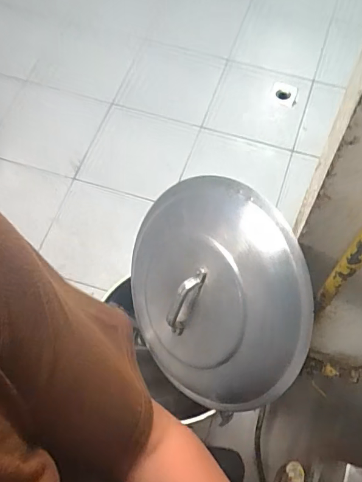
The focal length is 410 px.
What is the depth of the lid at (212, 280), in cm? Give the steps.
Edges: (222, 176), (222, 411)
Physical size ≈ 40.3 cm
Apparent size = 411 − 176 = 235 px
Depth = focal length × physical size / apparent size = 410 × 40.3 / 235 = 70.3 cm
